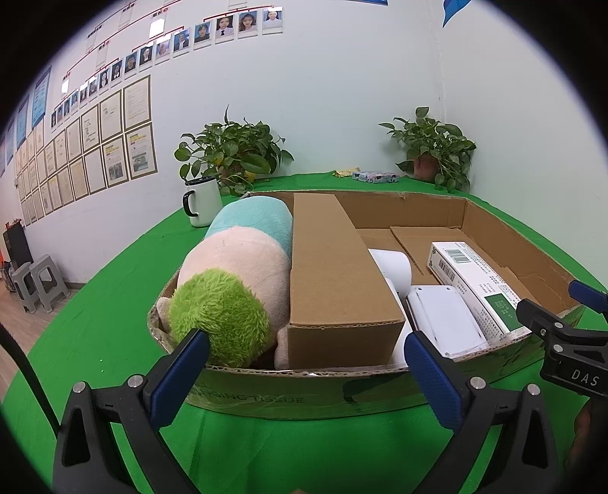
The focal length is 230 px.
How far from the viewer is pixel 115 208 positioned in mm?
1327

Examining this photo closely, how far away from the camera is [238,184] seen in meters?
0.899

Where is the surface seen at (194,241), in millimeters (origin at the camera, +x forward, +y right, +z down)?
(455, -240, -45)

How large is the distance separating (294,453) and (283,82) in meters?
1.425

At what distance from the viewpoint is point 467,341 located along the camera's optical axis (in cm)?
16.3

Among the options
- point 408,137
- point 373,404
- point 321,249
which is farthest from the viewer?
point 408,137

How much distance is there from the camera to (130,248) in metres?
0.448

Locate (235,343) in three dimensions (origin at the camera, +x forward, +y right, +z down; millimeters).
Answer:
(110, -37, 42)

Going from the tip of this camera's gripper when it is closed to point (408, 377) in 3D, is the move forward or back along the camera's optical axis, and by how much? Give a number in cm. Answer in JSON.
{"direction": "back", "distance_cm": 2.0}

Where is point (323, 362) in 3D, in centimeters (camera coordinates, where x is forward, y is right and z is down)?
(12.5, 1.0, 5.8)

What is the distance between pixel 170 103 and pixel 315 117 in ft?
3.021

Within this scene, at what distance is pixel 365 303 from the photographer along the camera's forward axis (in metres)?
0.125

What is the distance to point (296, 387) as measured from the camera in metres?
0.110

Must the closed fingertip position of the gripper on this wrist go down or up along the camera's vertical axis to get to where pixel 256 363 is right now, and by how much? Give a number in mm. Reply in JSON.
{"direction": "down", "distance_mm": 24}

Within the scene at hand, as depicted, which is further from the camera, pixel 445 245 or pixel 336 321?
pixel 445 245

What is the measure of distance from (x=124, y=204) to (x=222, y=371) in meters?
1.868

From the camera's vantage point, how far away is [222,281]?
11.9cm

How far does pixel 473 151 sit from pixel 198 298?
1.279m

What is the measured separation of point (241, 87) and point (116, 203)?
126.9cm

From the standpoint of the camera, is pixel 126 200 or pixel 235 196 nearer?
pixel 235 196

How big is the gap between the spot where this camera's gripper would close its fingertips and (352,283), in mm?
37

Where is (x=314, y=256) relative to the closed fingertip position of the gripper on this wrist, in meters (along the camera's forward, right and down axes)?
(0.038, 0.006, -0.039)

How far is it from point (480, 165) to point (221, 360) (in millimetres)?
1233

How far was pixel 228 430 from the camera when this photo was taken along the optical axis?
0.135 m

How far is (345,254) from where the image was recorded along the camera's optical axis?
17.3cm

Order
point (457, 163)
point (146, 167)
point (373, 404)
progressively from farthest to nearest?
point (146, 167)
point (457, 163)
point (373, 404)
